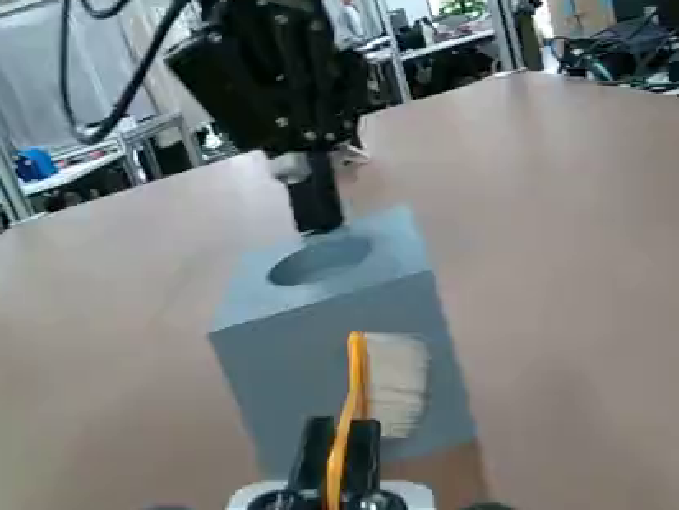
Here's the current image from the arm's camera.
**How far back from the lens is the point at x=226, y=125?**
29.3 cm, roughly.

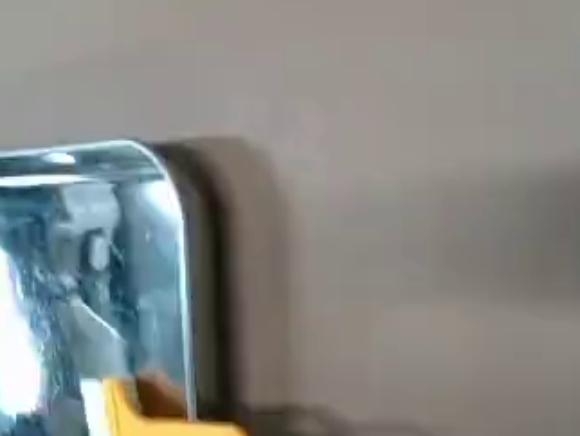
**How far back from the lens is the point at x=361, y=197?**
19.2 cm, roughly.

